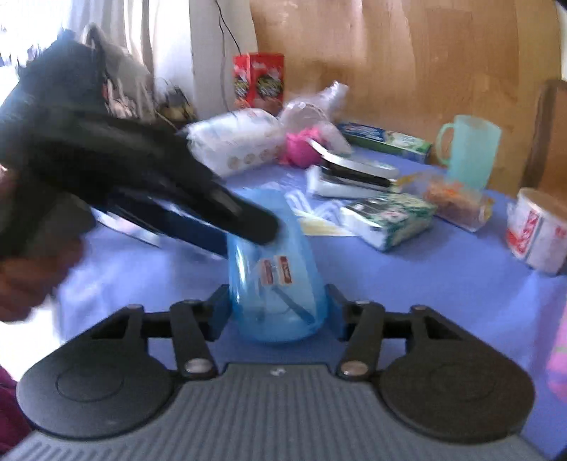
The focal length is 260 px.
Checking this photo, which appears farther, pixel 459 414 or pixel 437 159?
pixel 437 159

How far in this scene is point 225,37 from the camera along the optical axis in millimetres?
705

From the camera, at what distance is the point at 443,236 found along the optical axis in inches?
8.27

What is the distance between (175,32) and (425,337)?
1.011 metres

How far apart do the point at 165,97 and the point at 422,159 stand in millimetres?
770

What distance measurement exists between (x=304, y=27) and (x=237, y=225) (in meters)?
0.654

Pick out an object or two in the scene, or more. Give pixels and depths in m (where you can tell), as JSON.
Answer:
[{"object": "red carton", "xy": [259, 82], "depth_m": 0.500}, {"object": "snack bag", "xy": [457, 202], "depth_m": 0.212}, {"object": "teal mug", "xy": [468, 149], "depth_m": 0.308}, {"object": "case", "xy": [276, 284], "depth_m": 0.117}, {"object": "paper tub", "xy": [535, 231]}, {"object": "green-and-white packet", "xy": [386, 216], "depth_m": 0.200}]

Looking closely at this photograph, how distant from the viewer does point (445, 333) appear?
67 mm

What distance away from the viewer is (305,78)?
0.609 m

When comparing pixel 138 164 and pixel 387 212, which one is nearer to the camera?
pixel 138 164

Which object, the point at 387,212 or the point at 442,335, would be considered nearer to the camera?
the point at 442,335

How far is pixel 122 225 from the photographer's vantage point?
250 millimetres

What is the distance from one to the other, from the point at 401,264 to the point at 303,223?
9.5 centimetres

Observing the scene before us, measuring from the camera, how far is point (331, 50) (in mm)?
513

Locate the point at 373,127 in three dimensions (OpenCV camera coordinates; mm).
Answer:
(198, -198, 485)

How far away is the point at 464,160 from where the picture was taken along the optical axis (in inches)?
12.72

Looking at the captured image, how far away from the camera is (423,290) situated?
6.26 inches

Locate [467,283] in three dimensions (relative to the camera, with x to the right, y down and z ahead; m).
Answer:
(0.144, 0.044, 0.157)
